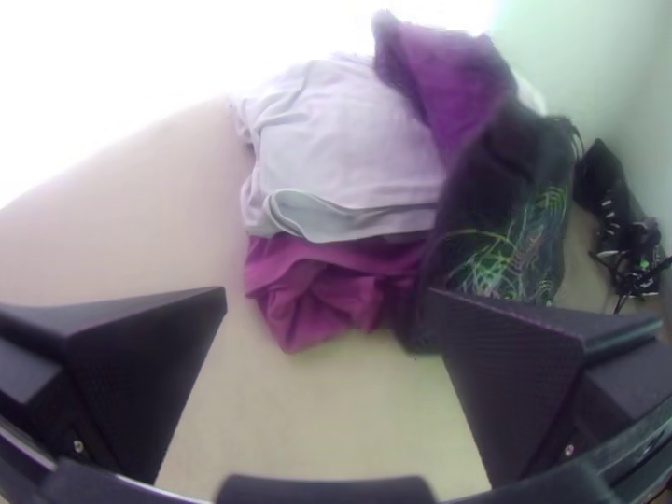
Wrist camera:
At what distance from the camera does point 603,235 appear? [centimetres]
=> ~24.6 cm
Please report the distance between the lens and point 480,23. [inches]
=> ~18.9 in
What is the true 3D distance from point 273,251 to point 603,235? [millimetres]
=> ~325 mm
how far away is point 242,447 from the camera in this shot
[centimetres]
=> ~21.2 cm
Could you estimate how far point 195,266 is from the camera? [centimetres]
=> ~28.5 cm
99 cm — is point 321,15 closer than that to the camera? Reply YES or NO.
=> YES
